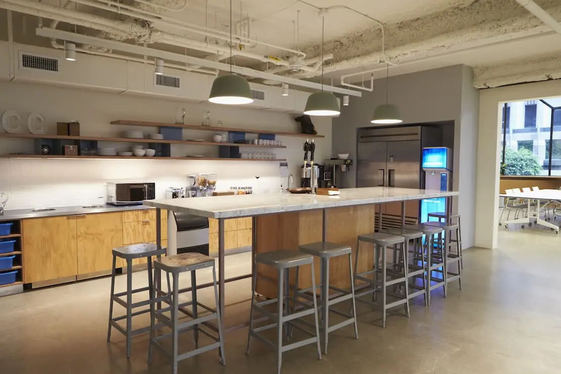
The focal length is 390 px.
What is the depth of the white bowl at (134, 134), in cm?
555.5
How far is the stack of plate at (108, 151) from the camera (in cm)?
537.5
